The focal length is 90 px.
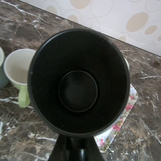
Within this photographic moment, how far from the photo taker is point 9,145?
0.204 m

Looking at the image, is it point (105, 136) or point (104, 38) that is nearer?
point (104, 38)

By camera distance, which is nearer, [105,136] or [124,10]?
[105,136]

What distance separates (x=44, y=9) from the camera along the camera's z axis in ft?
1.429

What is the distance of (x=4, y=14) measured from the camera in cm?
32.3

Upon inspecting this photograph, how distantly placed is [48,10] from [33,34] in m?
0.188

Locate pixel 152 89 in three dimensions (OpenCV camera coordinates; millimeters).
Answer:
(386, 43, 508)

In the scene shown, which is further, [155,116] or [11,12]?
[155,116]

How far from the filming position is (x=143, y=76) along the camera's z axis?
1.703 ft

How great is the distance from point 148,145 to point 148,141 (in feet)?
0.038

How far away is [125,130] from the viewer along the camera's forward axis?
1.133ft

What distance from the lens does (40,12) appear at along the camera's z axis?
1.298 feet

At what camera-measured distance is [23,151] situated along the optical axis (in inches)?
8.30

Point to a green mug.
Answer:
[17, 70]

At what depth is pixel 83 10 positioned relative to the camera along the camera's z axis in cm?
45.0

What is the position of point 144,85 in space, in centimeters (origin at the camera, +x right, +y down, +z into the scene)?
(32.8, 2.4, 48.9)

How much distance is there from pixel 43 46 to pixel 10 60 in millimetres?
165

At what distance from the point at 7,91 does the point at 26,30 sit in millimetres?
228
